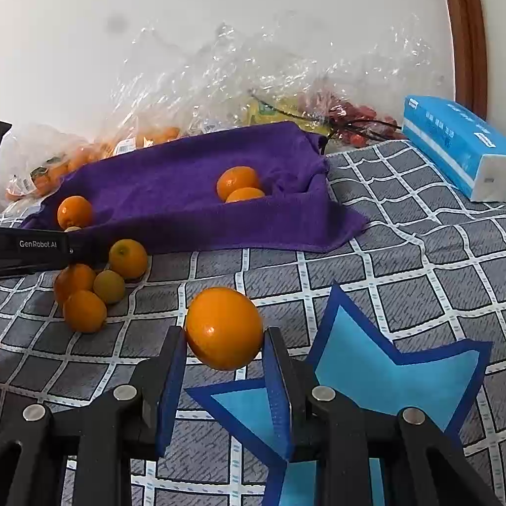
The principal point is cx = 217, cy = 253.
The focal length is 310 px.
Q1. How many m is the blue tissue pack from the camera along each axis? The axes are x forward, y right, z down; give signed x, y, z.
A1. (0.204, 0.227, -0.103)

